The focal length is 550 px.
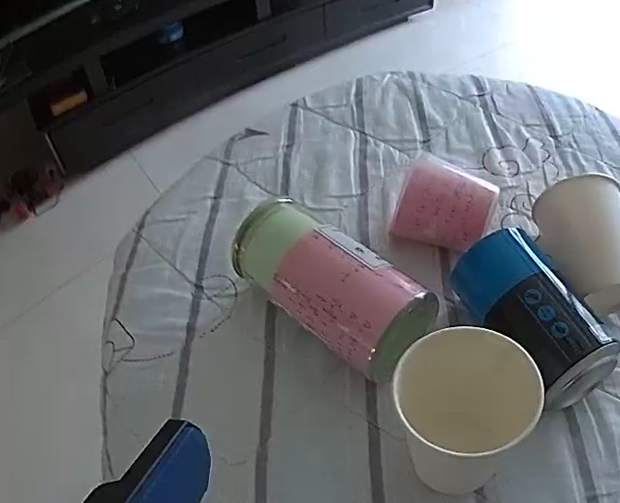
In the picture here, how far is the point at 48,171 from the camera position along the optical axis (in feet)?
5.553

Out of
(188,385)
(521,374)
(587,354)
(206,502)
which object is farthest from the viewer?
(188,385)

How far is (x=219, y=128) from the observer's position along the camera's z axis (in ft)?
5.702

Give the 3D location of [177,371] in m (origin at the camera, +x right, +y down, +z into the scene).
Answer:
(-0.095, 0.082, 0.374)

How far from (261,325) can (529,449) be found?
0.199m

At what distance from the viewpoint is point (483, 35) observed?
1.981m

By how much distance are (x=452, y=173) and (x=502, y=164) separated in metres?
0.104

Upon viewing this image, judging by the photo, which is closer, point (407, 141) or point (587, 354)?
point (587, 354)

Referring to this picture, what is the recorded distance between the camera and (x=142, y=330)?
0.400 meters

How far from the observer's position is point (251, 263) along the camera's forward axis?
370 mm

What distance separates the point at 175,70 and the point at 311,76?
0.492 metres

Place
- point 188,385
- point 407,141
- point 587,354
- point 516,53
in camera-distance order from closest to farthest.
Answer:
1. point 587,354
2. point 188,385
3. point 407,141
4. point 516,53

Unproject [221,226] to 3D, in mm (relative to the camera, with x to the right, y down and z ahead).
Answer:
(-74, -21, 455)

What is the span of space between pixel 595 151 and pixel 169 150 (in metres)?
1.453

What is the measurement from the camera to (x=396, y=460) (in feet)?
1.022

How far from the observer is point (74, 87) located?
153.5 cm

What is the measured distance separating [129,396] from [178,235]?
0.477 ft

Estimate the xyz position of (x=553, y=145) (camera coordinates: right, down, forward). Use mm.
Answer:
(225, -102, 477)

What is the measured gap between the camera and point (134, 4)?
5.202 feet

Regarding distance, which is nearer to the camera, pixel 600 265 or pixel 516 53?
pixel 600 265

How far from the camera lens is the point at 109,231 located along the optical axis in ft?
4.953

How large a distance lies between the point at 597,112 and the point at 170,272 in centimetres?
44.4

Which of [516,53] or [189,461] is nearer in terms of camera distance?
[189,461]
